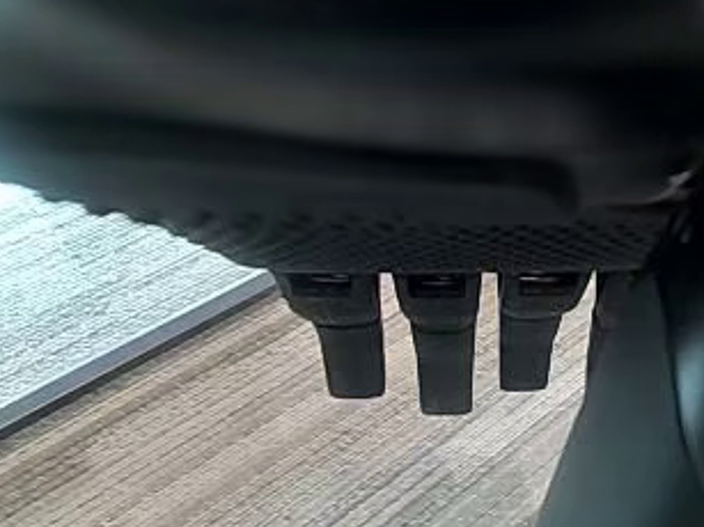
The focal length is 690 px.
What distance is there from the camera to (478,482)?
594mm

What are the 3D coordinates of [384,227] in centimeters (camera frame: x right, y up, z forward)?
(0.4, 0.4, 7.8)

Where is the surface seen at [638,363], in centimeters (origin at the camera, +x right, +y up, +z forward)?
(3.0, -1.0, 6.8)

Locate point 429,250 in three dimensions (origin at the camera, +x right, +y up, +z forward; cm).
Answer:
(0.9, 0.2, 8.5)

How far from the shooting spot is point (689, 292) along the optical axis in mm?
62

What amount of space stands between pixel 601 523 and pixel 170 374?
0.607m

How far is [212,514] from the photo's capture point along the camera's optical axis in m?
0.588

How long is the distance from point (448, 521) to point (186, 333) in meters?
0.286

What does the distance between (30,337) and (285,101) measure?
0.651 meters

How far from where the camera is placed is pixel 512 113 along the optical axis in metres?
0.056

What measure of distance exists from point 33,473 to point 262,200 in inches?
24.00

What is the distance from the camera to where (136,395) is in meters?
0.636

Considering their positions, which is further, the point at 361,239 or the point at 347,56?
the point at 361,239

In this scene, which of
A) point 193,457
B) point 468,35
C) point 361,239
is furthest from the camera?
point 193,457

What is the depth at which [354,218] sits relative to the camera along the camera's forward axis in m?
0.076

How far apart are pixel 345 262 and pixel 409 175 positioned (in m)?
0.028

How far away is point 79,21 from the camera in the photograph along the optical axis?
0.059 meters

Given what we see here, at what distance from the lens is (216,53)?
0.058 meters

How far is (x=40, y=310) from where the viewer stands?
0.665m

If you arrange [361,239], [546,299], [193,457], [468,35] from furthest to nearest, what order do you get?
[193,457], [546,299], [361,239], [468,35]

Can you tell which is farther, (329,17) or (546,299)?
(546,299)

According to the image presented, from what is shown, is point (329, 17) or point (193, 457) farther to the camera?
point (193, 457)
